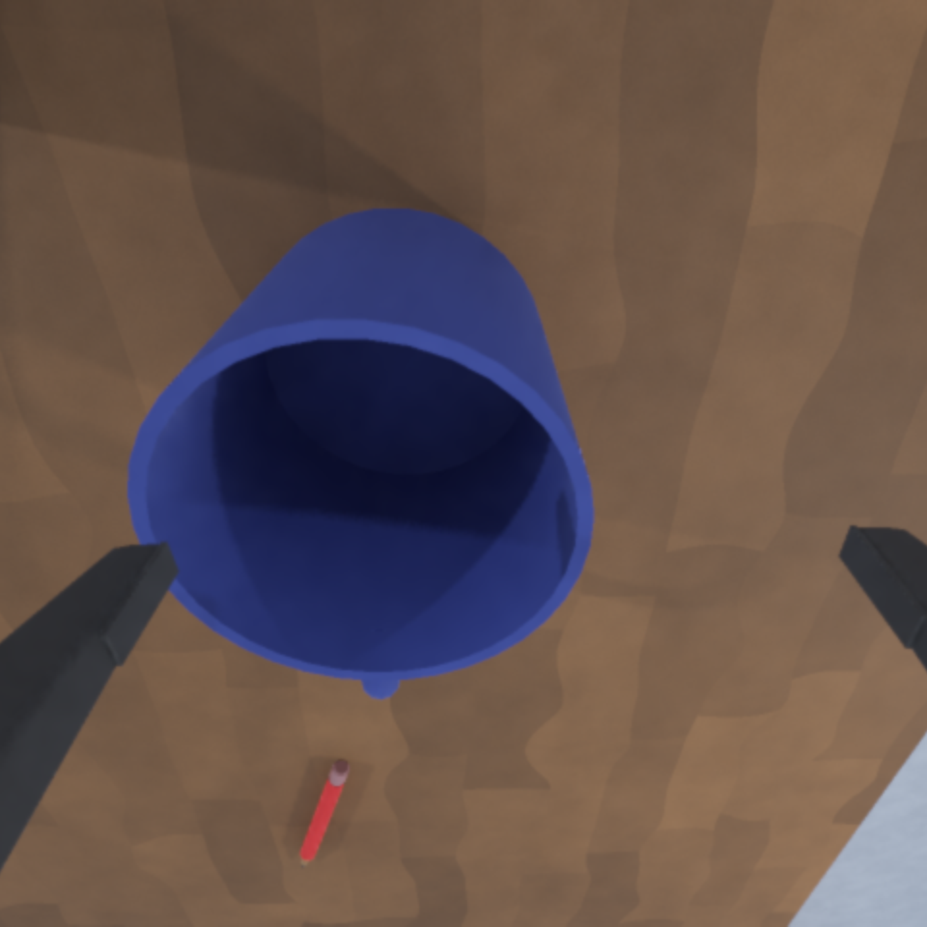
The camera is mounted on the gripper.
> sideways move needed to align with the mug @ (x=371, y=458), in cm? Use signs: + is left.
4.0
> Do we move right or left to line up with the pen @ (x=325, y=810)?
left
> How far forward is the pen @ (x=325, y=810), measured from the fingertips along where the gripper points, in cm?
9.1
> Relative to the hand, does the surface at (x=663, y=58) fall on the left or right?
right
